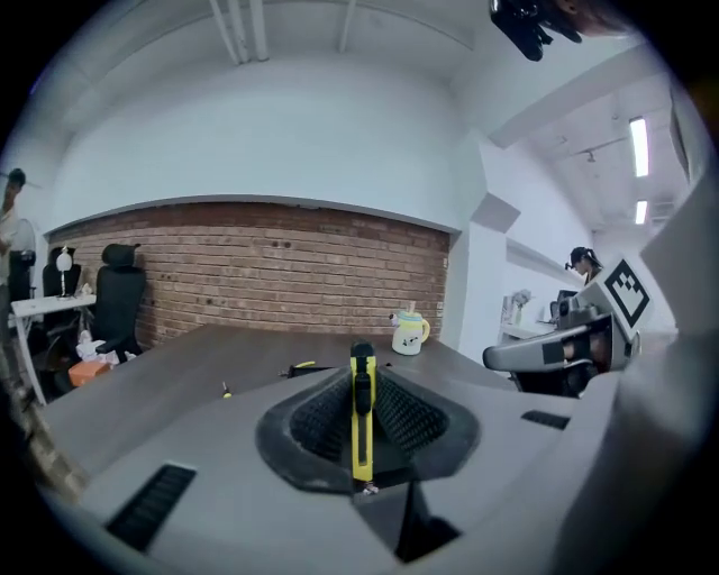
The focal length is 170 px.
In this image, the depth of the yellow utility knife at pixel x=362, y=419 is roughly 10.4 cm.
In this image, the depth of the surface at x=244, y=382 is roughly 35.0 cm.
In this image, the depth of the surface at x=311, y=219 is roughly 90.1 cm.
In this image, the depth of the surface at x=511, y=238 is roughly 107.0 cm.
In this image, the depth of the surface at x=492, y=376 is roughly 44.1 cm.
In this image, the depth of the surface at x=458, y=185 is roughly 96.8 cm.
